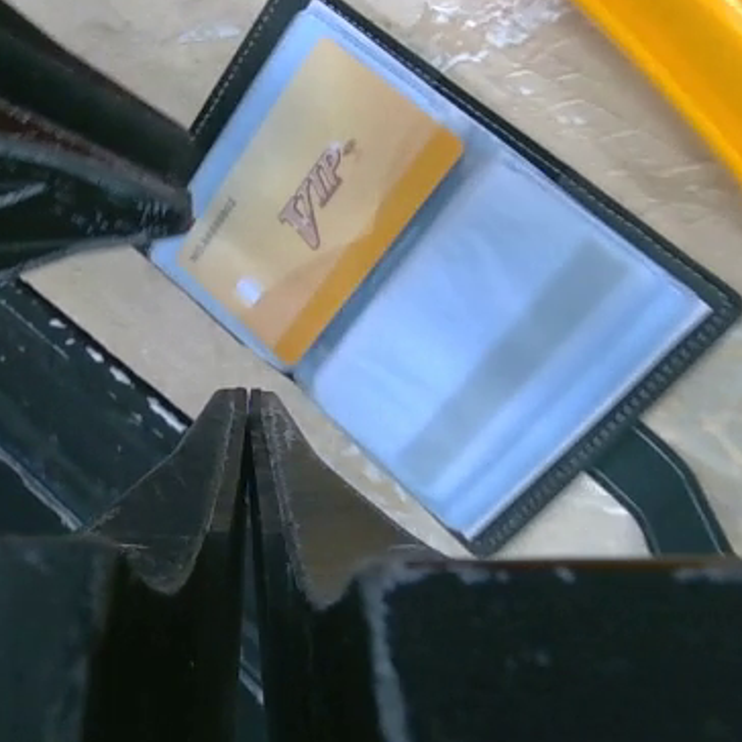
**Question:** The card holder located at (488, 321): how wide, in centimeters? Format: JSON
**Answer:** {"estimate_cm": 10.1}

**Question:** Distance of the pale VIP card from the lens, in centimeters? Format: JSON
**Answer:** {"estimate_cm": 23.8}

**Question:** How long is the pale VIP card, in centimeters? Format: JSON
**Answer:** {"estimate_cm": 8.6}

**Question:** Give the true size of the card holder located at (488, 321) along its longest axis. Measure in centimeters. Format: JSON
**Answer:** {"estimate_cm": 17.2}

**Question:** In the actual world, the card holder located at (488, 321) is how far from the pale VIP card located at (343, 162), in centimeters? Format: JSON
**Answer:** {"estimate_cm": 6.3}

